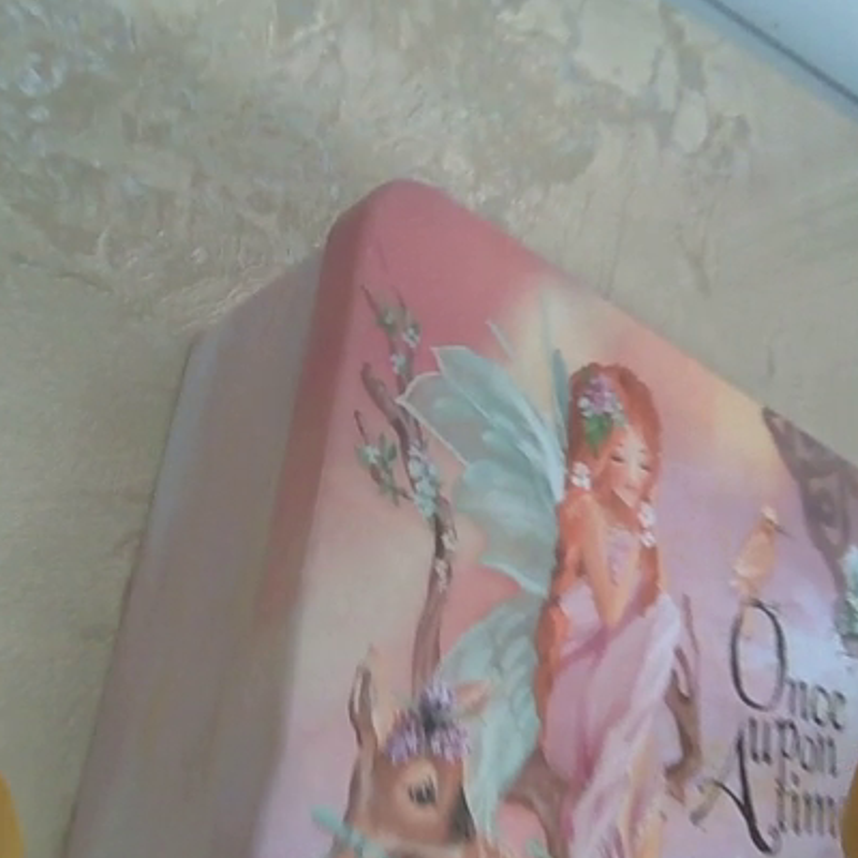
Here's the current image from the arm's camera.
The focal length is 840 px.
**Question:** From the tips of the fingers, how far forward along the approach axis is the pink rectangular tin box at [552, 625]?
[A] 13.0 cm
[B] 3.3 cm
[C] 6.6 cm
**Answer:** [C] 6.6 cm

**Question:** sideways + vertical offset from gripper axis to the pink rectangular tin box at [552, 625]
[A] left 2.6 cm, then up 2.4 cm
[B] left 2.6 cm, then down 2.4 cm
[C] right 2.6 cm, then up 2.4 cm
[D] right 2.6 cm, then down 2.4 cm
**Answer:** [D] right 2.6 cm, then down 2.4 cm

